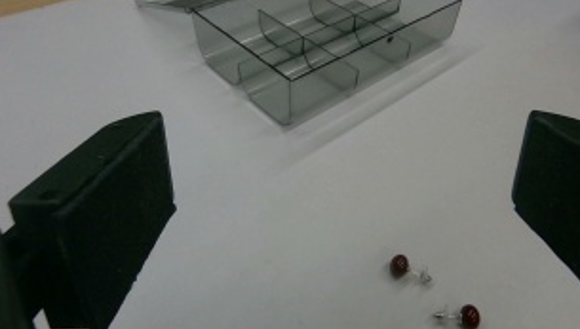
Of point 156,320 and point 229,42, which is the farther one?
point 229,42

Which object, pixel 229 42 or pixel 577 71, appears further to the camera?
pixel 577 71

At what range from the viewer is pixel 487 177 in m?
0.254

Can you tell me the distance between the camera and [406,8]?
0.373 meters

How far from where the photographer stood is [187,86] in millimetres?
327

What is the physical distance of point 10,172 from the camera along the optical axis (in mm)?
270

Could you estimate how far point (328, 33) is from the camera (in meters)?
0.369

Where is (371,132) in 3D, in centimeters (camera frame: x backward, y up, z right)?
(-28.5, 2.3, 5.7)

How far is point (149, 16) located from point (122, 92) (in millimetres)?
125

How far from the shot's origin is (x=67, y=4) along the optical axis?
1.411ft

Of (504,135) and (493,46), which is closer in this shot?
(504,135)

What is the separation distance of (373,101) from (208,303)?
0.610ft

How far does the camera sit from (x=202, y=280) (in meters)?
0.213

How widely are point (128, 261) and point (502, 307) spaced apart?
0.185m

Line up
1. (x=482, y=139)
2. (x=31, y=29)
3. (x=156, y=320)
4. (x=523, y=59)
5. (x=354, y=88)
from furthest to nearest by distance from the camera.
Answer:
(x=31, y=29), (x=523, y=59), (x=354, y=88), (x=482, y=139), (x=156, y=320)

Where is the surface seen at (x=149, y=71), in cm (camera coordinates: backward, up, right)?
(-34.2, 7.6, -11.4)

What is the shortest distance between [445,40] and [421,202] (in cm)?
19.8

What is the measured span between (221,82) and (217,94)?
0.014m

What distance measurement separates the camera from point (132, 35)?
38.5 cm

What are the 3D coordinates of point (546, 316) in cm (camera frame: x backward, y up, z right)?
(-19.2, -7.3, 12.3)

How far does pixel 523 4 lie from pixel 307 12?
23.5cm

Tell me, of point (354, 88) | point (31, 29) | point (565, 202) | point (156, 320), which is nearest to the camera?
point (565, 202)

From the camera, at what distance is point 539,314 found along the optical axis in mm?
193
